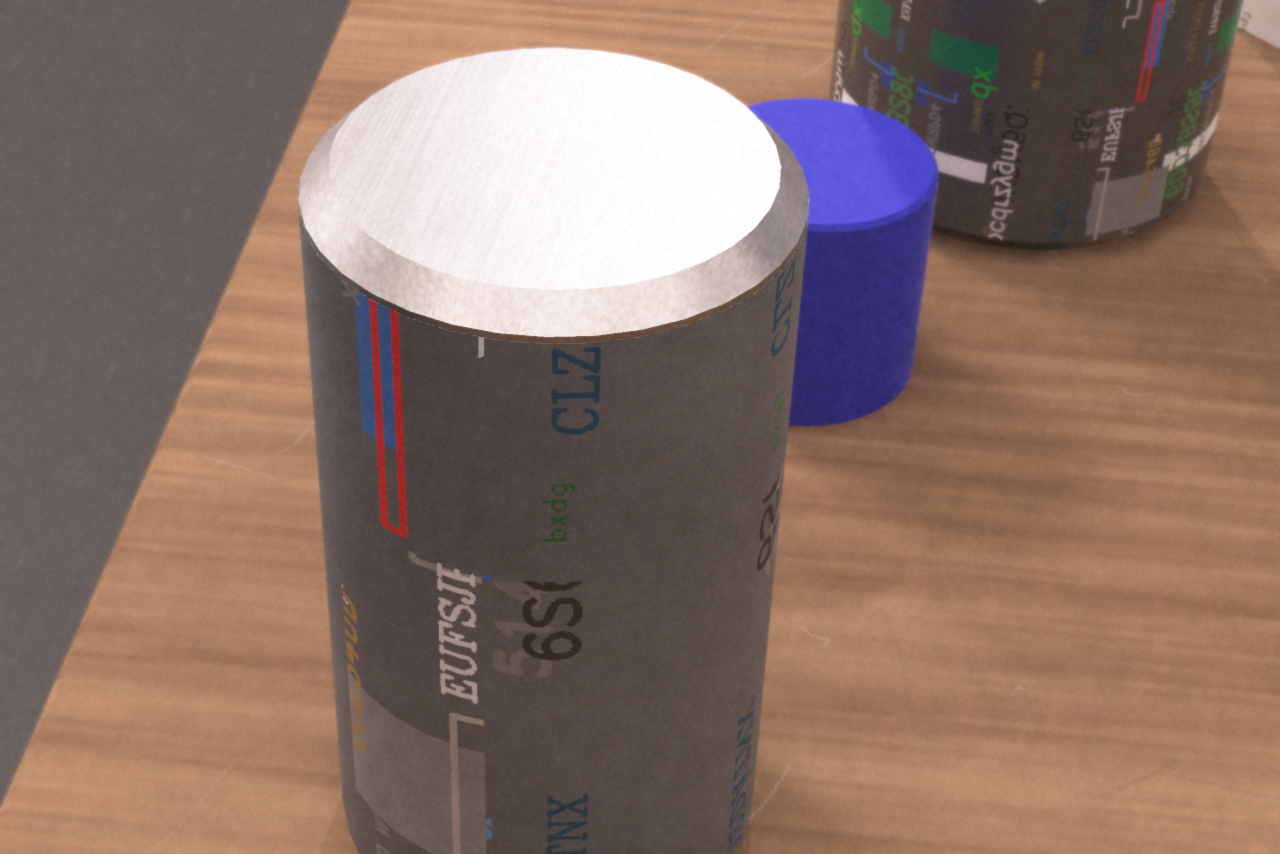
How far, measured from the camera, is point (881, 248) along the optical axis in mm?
417

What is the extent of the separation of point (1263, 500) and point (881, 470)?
73mm

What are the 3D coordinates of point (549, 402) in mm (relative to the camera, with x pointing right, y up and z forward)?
(-11, 3, 270)

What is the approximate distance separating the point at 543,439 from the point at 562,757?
0.057 meters

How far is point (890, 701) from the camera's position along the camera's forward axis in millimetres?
383

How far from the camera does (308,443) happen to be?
0.432m

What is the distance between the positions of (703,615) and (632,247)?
5.7cm

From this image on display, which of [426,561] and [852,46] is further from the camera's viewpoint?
[852,46]

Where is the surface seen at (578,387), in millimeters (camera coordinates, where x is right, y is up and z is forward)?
(-7, 5, 269)

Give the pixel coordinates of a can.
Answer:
(550,450)

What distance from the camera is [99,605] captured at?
39.5cm

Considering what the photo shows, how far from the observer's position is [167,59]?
6.263ft

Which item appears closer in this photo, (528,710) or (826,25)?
(528,710)

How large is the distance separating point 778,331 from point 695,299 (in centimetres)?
2.0

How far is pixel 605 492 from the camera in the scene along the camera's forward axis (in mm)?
280

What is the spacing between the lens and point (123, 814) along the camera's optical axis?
0.358 metres

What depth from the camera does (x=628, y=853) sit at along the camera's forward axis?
0.325m

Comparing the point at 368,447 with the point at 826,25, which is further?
the point at 826,25
